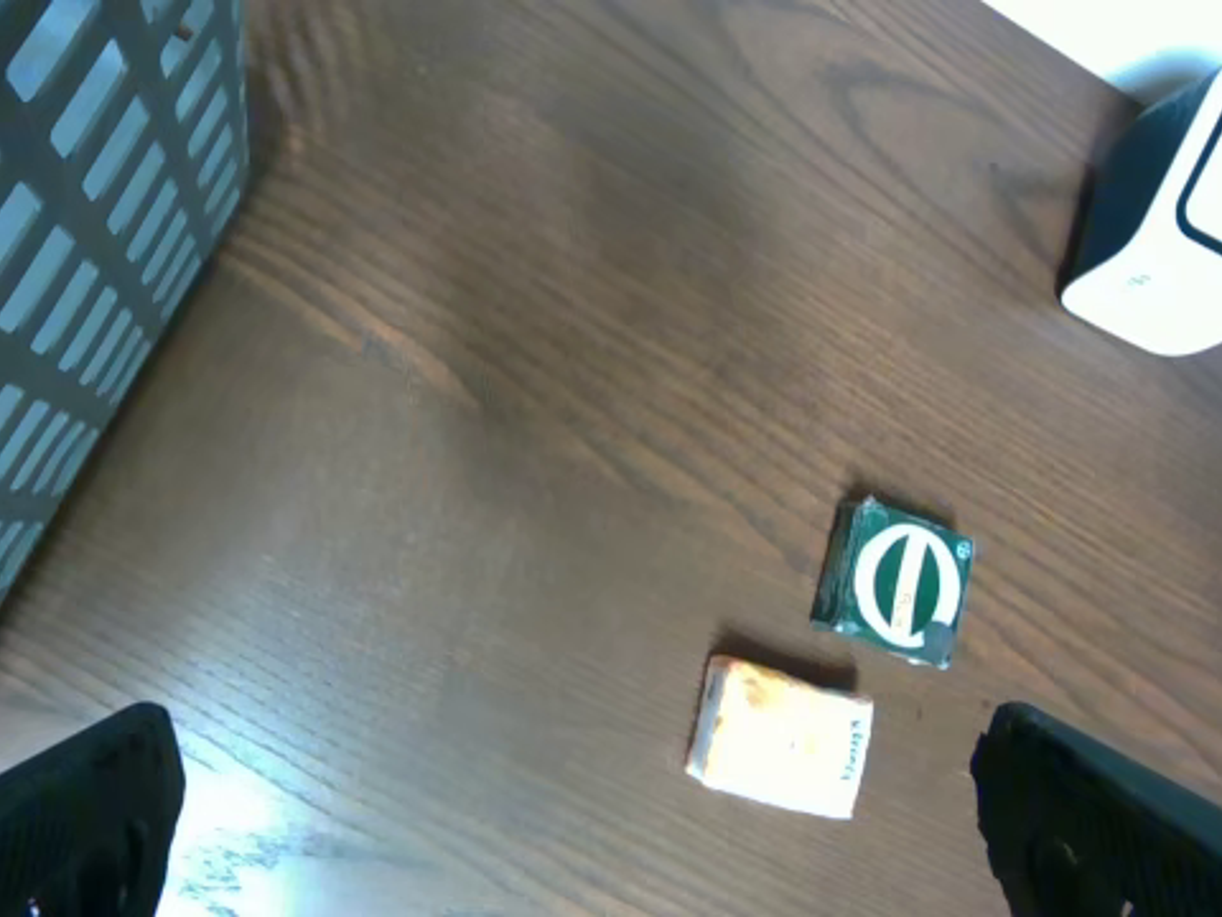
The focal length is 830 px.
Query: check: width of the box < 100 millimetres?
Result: Yes.
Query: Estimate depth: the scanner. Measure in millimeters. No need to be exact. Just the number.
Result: 397
